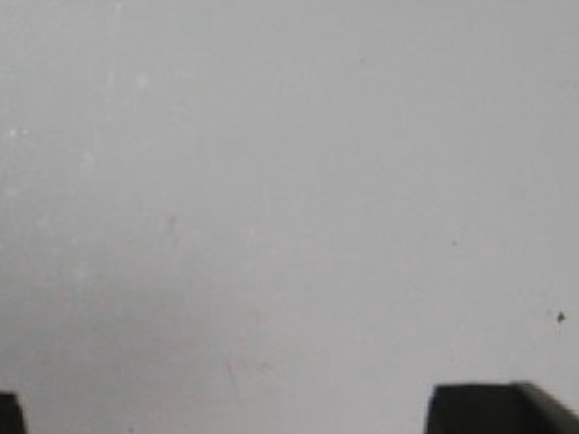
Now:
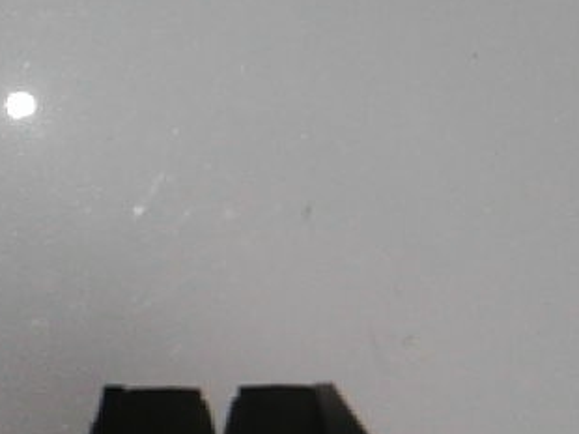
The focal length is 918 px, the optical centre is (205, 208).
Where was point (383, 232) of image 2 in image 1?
[252, 251]
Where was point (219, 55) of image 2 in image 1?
[92, 36]
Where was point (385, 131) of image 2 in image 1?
[264, 139]
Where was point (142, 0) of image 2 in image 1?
out of view
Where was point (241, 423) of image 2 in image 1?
on the gripper
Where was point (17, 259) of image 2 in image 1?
out of view
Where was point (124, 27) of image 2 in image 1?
out of view
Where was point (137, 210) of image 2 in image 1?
out of view
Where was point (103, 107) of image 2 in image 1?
out of view
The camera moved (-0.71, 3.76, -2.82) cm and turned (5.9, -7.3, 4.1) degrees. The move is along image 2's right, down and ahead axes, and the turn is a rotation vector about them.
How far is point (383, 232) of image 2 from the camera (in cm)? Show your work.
Match in image 1: (252, 251)
Lens distortion: small
Without the rotation = (252, 251) rotated by (-5.9, 7.3, -4.1) degrees = (378, 340)
Disparity in y = 340 - 232 = 108 px
Pixels from centre = 340 - 208 = 132 px
Depth = (focal length * move down - pixels from centre * move ahead) / disparity = (918 * 3.76 - 132 * (-2.82)) / 108 = (3451.68 - (-372.24)) / 108 = 3823.92 / 108 = 35.4 cm
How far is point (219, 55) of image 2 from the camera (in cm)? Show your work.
Match in image 1: (92, 36)
Lens distortion: small
Without the rotation = (92, 36) rotated by (-5.9, 7.3, -4.1) degrees = (202, 138)
Disparity in y = 138 - 55 = 83 px
Pixels from centre = 138 - 208 = -70 px
Depth = (focal length * move down - pixels from centre * move ahead) / disparity = (918 * 3.76 - (-70) * (-2.82)) / 83 = (3451.68 - 197.4) / 83 = 3254.28 / 83 = 39.2 cm
